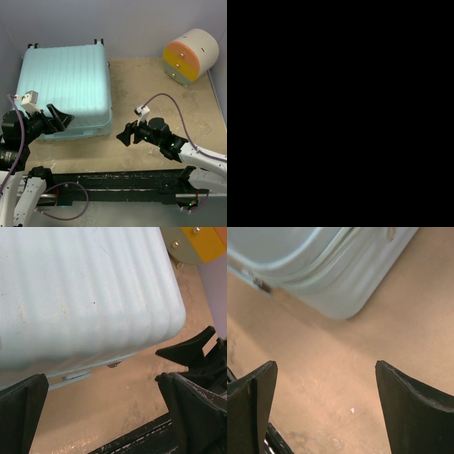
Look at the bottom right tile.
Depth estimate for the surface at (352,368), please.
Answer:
0.26 meters
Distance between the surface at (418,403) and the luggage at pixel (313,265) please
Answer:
0.12 meters
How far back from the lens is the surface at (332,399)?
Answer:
0.26 meters
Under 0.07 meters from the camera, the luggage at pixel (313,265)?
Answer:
nope
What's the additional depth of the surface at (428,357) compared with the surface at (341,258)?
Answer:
0.07 meters
